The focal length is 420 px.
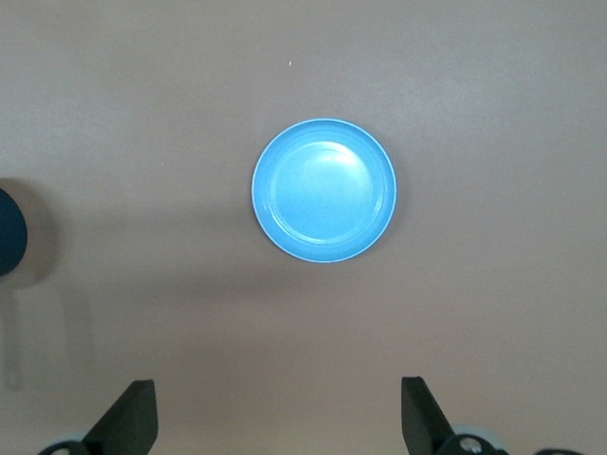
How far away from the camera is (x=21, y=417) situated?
70.2 cm

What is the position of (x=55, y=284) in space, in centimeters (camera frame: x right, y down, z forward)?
(-39.1, 8.9, 65.5)

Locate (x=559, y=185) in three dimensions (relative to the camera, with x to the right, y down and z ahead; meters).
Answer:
(0.346, -0.056, 0.559)

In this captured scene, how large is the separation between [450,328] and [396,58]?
15.22 inches

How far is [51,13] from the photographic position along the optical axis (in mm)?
580

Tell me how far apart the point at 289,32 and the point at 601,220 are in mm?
493

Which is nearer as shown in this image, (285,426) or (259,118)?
(259,118)

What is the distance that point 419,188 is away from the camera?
57.7 cm

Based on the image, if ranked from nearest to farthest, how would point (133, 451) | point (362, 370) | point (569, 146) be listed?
point (133, 451) < point (569, 146) < point (362, 370)

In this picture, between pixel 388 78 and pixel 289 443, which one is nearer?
pixel 388 78

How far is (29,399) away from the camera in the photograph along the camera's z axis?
0.69 m

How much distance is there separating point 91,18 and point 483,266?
25.50 inches

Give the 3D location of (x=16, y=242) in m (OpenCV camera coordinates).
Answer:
(-0.424, 0.022, 0.614)

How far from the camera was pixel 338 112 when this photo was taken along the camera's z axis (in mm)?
569

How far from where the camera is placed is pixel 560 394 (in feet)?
2.00

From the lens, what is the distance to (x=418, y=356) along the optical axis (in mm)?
620

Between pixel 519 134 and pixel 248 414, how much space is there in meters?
0.58

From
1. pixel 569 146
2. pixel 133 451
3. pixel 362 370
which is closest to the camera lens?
pixel 133 451

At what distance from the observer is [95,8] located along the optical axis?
57.4cm

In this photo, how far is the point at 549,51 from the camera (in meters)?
0.53

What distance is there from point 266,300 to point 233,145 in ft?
0.76

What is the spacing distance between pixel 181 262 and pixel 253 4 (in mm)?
375

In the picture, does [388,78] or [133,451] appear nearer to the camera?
[133,451]
